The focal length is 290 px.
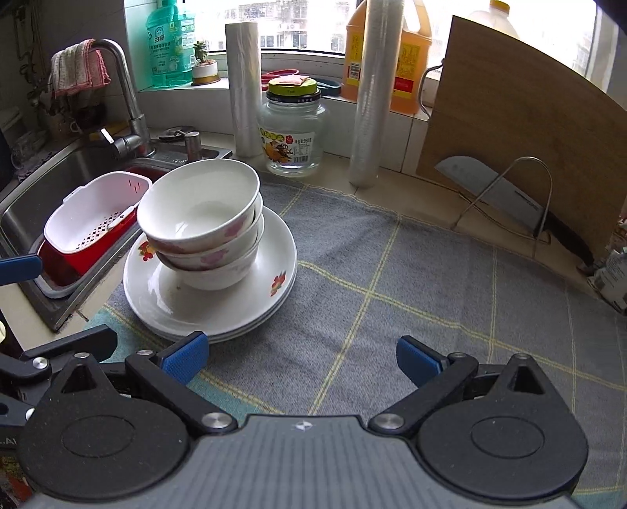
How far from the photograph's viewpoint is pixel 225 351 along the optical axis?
0.855 ft

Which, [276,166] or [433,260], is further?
[276,166]

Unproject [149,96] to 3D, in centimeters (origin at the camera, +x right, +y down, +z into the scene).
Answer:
(-38.9, -43.0, 56.7)

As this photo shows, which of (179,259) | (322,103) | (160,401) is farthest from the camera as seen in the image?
(322,103)

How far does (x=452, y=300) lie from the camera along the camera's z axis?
305 mm

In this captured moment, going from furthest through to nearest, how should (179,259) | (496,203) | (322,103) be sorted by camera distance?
(322,103)
(496,203)
(179,259)

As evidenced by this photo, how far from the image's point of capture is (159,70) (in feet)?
1.734

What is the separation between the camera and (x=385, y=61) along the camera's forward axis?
0.963ft

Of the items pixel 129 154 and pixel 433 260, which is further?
pixel 129 154

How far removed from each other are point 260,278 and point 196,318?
0.077 m

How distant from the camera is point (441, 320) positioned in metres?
0.290

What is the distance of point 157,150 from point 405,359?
2.093 feet

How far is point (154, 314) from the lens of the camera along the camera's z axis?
246 millimetres

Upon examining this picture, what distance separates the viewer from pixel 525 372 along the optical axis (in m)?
0.066

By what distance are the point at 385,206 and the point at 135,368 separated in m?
0.401

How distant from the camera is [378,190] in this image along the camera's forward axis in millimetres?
441

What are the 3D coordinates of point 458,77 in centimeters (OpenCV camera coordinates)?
(20.6, -25.2, 28.6)

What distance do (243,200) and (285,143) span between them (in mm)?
193

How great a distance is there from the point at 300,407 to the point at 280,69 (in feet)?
2.076

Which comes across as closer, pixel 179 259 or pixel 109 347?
pixel 109 347

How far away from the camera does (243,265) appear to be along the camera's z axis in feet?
0.843

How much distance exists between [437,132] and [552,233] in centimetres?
22.6

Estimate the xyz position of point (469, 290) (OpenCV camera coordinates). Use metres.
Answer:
(0.202, 0.028, 0.314)
